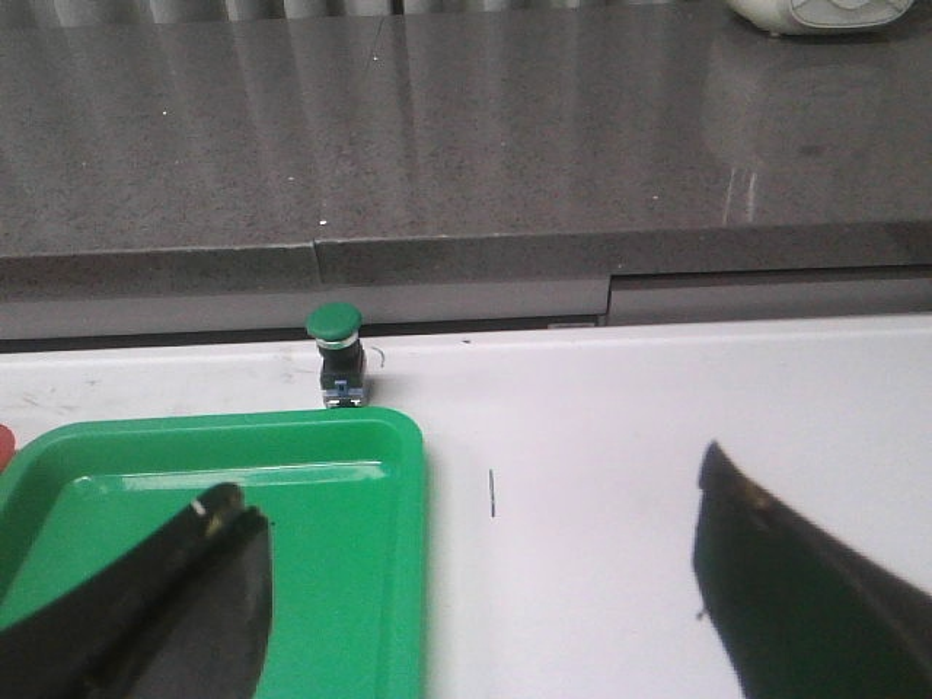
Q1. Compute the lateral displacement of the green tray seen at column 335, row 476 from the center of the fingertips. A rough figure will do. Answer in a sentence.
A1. To be in line with the green tray seen at column 335, row 476, the fingertips should slide 3 inches left.

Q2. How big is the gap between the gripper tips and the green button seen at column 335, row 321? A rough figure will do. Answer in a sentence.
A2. The distance separating the green button seen at column 335, row 321 from the fingertips is 15 inches.

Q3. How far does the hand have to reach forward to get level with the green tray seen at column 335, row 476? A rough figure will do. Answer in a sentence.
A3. Ignoring sideways offset, the green tray seen at column 335, row 476 is ahead of the fingertips along the approach axis by 12 inches.

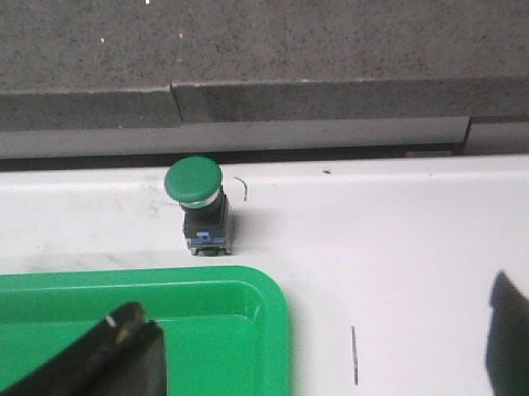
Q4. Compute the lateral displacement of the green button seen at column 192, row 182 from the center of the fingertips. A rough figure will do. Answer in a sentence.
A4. To be in line with the green button seen at column 192, row 182, the fingertips should slide 3 inches left.

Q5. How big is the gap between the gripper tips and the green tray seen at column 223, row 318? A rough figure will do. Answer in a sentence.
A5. The distance separating the green tray seen at column 223, row 318 from the fingertips is 11 inches.

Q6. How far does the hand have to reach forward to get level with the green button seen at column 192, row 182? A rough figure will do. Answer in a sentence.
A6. Ignoring sideways offset, the green button seen at column 192, row 182 is ahead of the fingertips along the approach axis by 9 inches.

